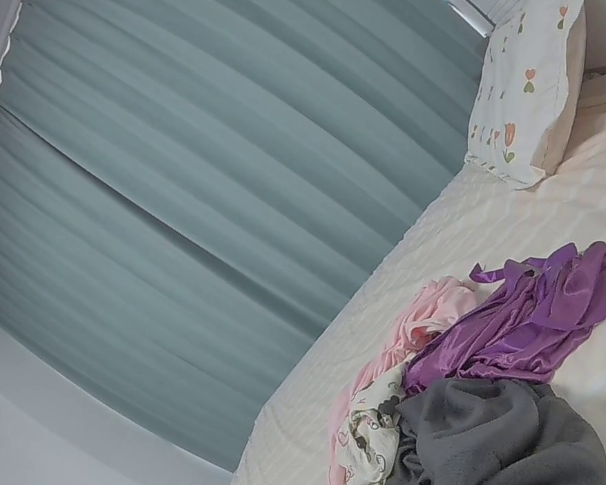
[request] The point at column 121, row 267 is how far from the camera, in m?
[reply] It's about 2.202 m away.
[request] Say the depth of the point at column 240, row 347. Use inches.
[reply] I'd say 86.3 in.
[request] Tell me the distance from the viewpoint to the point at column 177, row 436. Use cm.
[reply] It's 268.3 cm away.
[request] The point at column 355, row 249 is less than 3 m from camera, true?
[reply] yep
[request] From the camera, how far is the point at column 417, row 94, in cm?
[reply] It's 148.7 cm away.
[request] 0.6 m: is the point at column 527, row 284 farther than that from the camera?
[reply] nope
